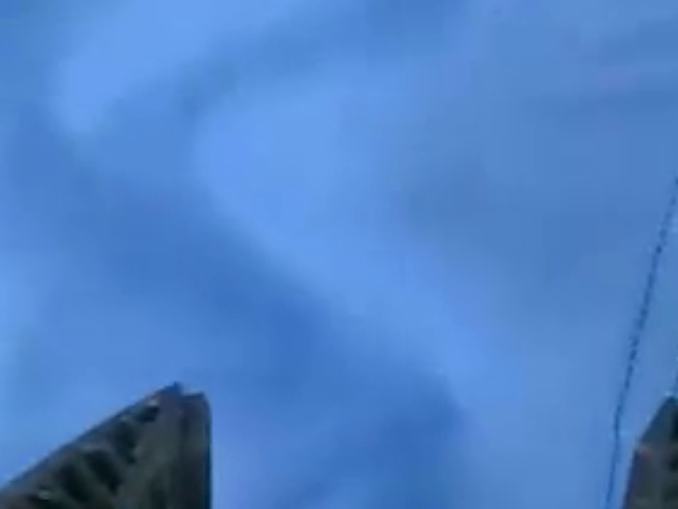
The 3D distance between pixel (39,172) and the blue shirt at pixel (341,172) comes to 2 in.
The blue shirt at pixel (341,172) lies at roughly 7 in from the camera.
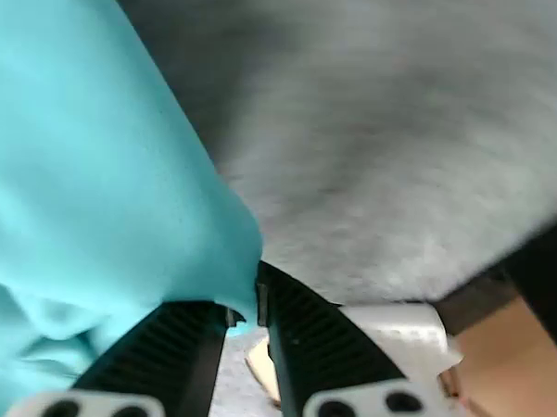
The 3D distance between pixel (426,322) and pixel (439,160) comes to 4 in.
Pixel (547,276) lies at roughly 8 in from the camera.
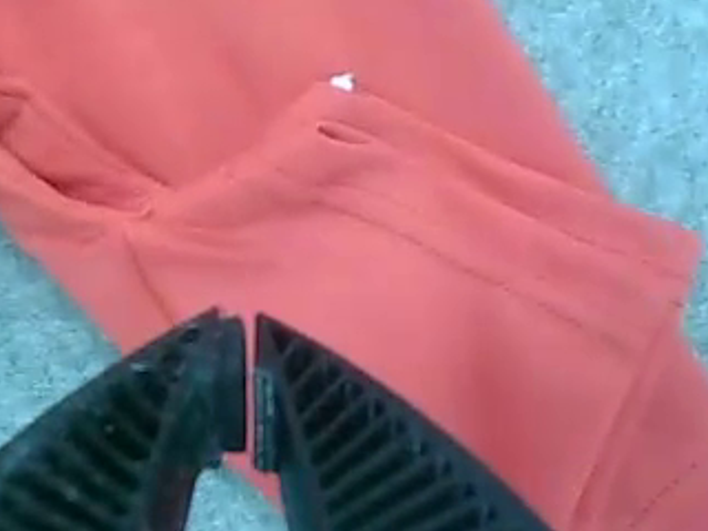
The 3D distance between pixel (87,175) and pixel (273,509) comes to 4 in.
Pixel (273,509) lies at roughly 10 in from the camera.
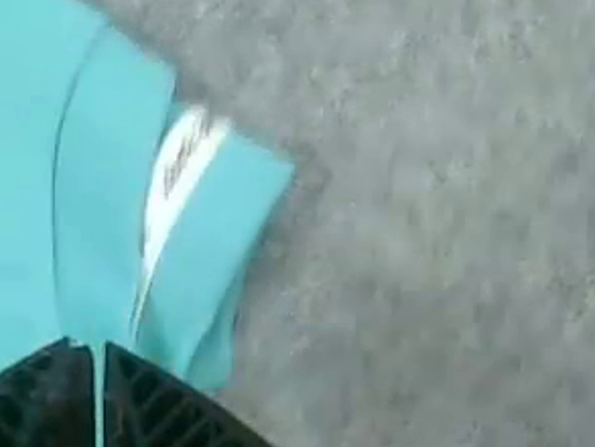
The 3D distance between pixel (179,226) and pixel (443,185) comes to 3 in.
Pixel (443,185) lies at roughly 9 in from the camera.
